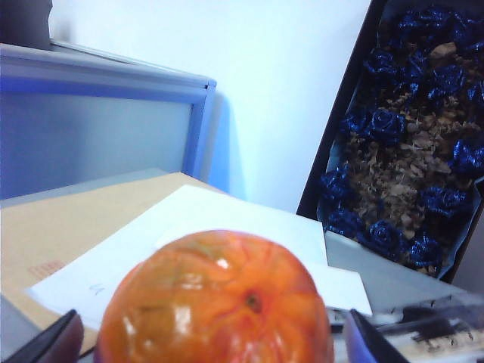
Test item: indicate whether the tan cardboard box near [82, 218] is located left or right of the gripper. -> left
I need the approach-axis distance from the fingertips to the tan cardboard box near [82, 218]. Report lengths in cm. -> 13.9cm
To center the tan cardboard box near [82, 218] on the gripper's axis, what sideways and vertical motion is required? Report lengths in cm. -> 11.5cm to the left, then 7.6cm down
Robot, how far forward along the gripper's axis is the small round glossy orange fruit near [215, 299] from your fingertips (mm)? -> 5mm
